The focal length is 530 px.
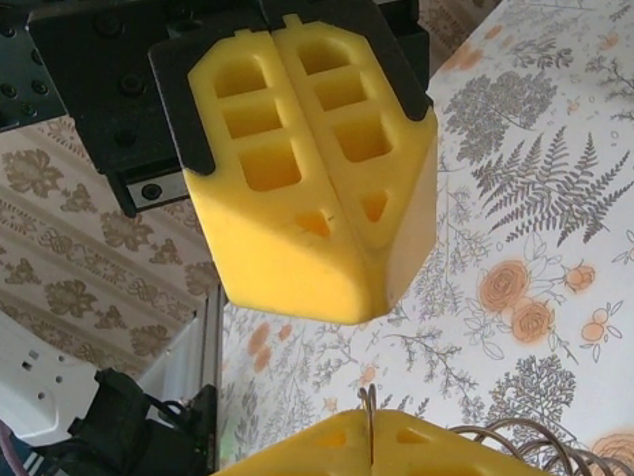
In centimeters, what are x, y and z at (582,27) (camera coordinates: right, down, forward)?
(23.6, -18.7, 45.1)

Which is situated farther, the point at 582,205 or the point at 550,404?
the point at 582,205

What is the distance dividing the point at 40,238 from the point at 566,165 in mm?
680

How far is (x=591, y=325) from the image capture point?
0.937ft

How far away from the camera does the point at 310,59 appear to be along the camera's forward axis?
11.7 cm

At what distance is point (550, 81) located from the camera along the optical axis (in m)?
0.45

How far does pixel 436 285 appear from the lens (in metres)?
0.41

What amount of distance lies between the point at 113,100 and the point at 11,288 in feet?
2.49

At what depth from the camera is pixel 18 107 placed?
0.744 feet

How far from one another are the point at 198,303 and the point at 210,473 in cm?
34.3

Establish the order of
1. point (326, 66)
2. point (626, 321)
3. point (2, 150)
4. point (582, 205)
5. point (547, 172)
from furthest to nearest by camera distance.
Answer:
point (2, 150), point (547, 172), point (582, 205), point (626, 321), point (326, 66)

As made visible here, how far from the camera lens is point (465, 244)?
0.41 meters

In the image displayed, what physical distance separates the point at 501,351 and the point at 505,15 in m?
0.42

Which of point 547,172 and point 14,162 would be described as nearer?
point 547,172

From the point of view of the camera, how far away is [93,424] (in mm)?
475

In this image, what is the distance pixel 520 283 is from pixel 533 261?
0.69 inches

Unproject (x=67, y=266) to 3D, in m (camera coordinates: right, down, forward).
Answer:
(-0.351, 0.040, 0.783)

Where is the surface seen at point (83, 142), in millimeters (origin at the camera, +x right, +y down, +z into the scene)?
(-61, -25, 145)

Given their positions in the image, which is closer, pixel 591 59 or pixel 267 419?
pixel 591 59

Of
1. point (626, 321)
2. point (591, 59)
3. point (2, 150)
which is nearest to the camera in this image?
point (626, 321)

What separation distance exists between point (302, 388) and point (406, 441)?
418 mm

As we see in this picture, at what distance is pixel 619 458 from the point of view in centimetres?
23.6

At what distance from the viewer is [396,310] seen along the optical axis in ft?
1.44
